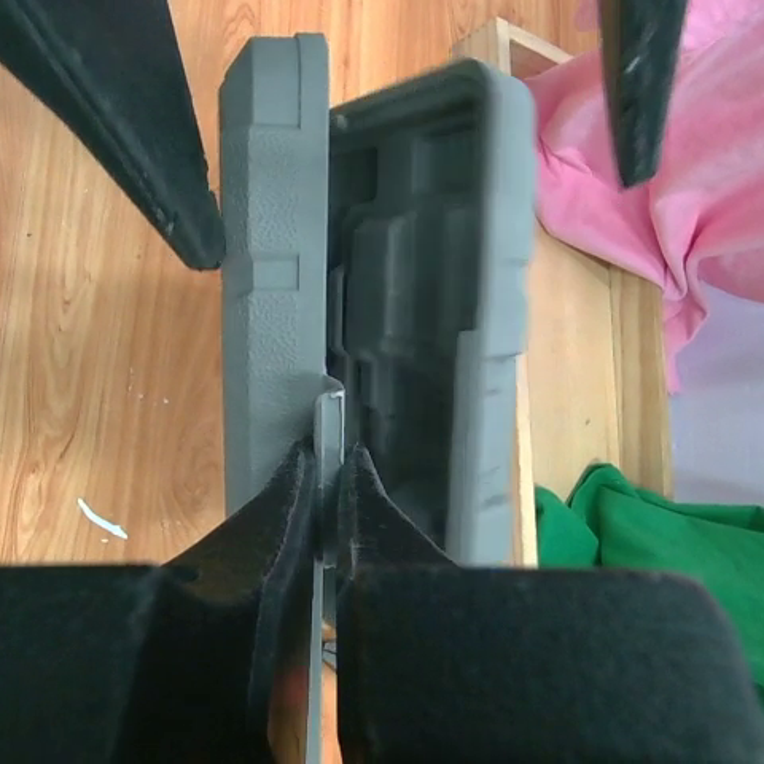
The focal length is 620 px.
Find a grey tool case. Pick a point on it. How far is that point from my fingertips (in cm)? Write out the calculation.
Where the fingertips would meet: at (331, 459), depth ~ 14.9 cm
Grey tool case: at (379, 210), depth ~ 20.9 cm
Forward = object depth - fingertip depth = 20.9 - 14.9 = 6.0 cm
Right of the fingertips ~ 1.4 cm
Down from the fingertips ~ -7.6 cm
Straight-line distance = sqrt(forward**2 + right**2 + down**2) = sqrt(6.0**2 + 1.4**2 + (-7.6)**2) = 9.8 cm
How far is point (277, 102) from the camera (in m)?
0.137
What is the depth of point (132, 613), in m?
0.033
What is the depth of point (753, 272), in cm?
57.3
